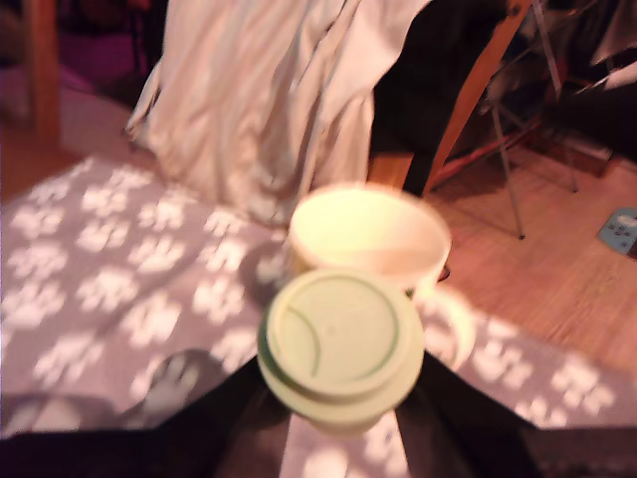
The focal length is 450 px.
What is the distance between the camera and the pale cream-yellow coffee capsule near (x=342, y=345) in cm? Answer in a sentence. That's 8.8 cm.
Tell me the distance from the viewpoint to the white cup near (x=367, y=227). I need it in cm. Answer in a sentence. It's about 26.6 cm away.
what is distance of the pale cloth near (x=269, y=99) to the camera
I need it in cm. Tell me briefly. 48.6 cm, roughly.
From the camera's point of view, is point (x=532, y=355) or the wooden chair near (x=479, y=89) farther away? Tell me briefly. Looks like the wooden chair near (x=479, y=89).
Is it point (x=367, y=122) or point (x=105, y=88) that's closer to the camera? Tell me briefly. Closer: point (x=367, y=122)
ok so point (x=92, y=401) and point (x=332, y=103), which one is further away from the camera in this shot
Tell me briefly. Point (x=332, y=103).
